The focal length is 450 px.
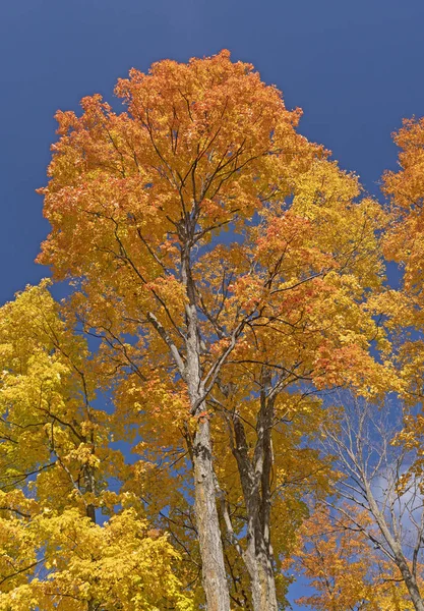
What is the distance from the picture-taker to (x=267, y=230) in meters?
7.42

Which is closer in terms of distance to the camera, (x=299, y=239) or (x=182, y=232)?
(x=299, y=239)

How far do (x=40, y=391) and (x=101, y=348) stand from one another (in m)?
2.26

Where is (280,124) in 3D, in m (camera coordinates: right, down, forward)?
(1.43, -3.78, 9.52)

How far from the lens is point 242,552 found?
26.5 ft

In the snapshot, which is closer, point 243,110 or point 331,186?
point 243,110

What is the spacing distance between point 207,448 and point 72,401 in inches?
128

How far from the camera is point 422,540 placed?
34.5 ft

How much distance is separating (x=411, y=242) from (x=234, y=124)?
15.4ft

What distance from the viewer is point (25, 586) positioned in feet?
18.7

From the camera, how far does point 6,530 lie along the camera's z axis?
6.30 metres

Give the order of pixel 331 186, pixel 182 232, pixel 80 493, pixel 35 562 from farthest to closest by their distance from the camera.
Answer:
1. pixel 331 186
2. pixel 182 232
3. pixel 80 493
4. pixel 35 562

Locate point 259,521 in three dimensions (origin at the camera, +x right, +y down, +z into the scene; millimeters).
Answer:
(915, 4138, 8703)

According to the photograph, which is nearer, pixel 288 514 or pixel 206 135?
pixel 206 135

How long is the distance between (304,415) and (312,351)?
10.4 ft

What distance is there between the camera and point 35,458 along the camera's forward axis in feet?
27.0

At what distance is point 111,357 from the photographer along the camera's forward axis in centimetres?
953

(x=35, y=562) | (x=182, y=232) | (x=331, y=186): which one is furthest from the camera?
(x=331, y=186)

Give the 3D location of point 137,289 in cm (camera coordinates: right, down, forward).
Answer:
(-139, -30, 851)

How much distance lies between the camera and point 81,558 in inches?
247

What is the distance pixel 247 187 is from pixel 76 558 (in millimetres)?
7330

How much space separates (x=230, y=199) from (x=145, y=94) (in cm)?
261

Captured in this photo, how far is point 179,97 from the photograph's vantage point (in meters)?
8.78
